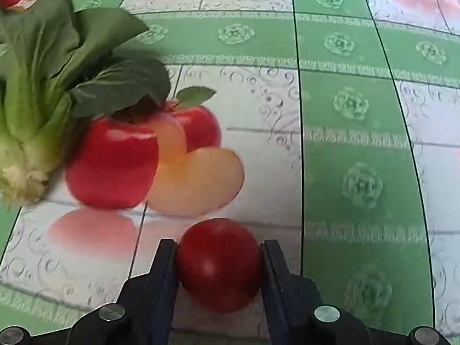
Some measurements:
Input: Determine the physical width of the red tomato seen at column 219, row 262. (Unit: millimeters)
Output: 28 millimeters
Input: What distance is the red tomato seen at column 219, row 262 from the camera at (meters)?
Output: 0.102 meters
